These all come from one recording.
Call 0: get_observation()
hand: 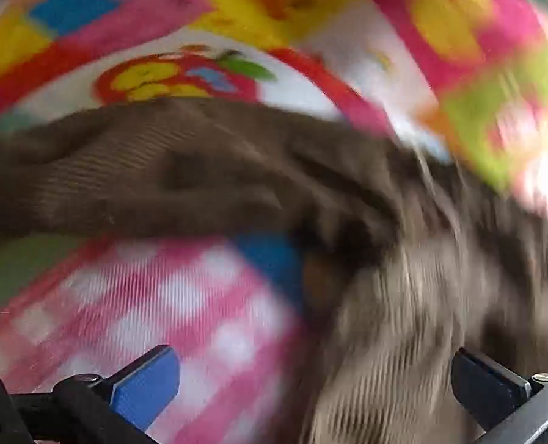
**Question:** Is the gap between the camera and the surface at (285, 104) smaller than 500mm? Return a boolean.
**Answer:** true

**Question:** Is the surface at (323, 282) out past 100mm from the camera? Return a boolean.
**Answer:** true

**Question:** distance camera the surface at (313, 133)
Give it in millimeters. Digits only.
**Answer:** 302

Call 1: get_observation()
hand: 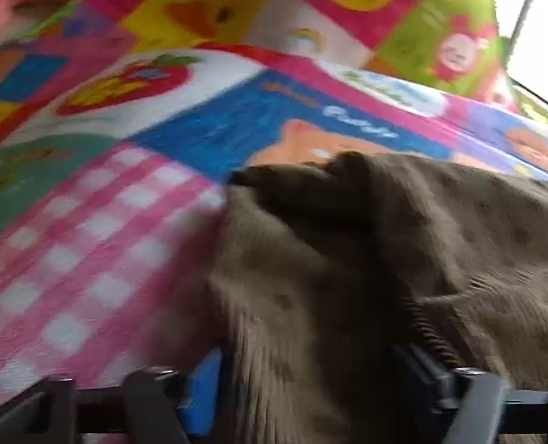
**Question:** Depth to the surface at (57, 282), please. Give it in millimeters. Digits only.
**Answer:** 176

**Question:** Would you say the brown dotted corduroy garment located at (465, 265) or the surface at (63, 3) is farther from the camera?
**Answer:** surface at (63, 3)

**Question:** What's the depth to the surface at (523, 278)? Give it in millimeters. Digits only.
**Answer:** 175

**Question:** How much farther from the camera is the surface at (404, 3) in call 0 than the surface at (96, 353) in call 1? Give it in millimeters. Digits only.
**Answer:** 403

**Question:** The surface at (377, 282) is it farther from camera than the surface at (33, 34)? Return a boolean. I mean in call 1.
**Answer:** false

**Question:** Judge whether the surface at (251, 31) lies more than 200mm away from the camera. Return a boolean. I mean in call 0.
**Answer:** true

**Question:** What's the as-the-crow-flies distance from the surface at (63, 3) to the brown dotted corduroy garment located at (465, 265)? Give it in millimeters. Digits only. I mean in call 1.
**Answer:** 802

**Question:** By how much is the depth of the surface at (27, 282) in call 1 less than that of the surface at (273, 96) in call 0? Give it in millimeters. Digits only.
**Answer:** 164

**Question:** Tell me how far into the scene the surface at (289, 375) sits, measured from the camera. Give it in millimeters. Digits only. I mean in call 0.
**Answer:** 187

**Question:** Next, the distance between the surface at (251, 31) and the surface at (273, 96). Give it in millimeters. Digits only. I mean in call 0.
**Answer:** 133

